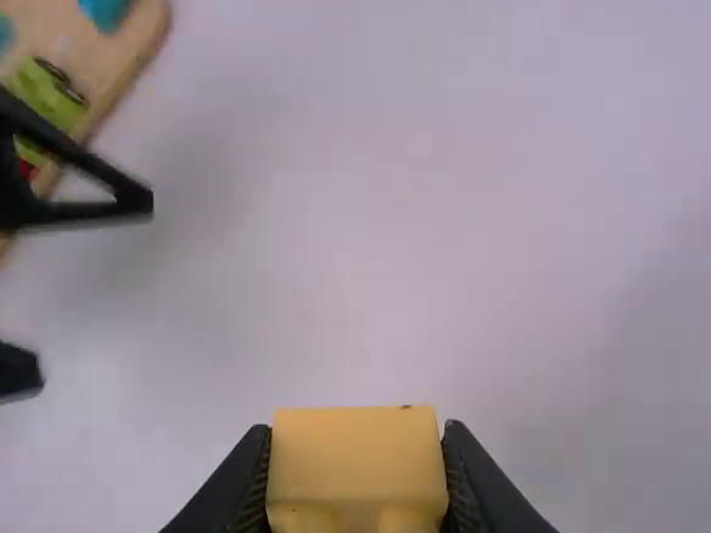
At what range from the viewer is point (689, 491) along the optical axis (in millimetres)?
149

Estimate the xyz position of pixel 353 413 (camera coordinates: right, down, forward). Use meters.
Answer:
(0.000, 0.027, 0.089)

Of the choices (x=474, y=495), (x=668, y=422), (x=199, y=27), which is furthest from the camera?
(x=199, y=27)

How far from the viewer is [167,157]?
12.57 inches

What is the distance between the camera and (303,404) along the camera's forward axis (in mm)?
219

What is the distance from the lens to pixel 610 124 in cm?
19.5

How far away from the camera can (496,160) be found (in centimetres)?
21.2

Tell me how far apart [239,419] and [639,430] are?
171 mm

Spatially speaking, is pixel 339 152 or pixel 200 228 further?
pixel 200 228

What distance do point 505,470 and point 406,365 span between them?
2.18 inches

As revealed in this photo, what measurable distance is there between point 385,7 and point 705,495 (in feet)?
0.874

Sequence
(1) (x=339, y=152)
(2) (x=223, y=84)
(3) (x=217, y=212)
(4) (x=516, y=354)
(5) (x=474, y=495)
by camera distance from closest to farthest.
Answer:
(5) (x=474, y=495)
(4) (x=516, y=354)
(1) (x=339, y=152)
(3) (x=217, y=212)
(2) (x=223, y=84)

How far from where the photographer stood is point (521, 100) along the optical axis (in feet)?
0.707

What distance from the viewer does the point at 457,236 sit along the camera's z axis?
0.687ft

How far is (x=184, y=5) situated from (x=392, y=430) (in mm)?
388

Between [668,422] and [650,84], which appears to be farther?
[650,84]

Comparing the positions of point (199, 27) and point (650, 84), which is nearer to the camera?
point (650, 84)

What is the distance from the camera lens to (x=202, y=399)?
24.6cm

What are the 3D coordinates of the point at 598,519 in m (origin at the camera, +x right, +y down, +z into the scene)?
(0.081, 0.084, 0.157)

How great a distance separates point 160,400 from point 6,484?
13.8 centimetres

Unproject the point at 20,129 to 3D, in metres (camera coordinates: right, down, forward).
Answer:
(-0.135, -0.055, 0.190)

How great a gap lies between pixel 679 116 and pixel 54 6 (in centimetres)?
53.9

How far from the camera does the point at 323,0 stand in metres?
0.295
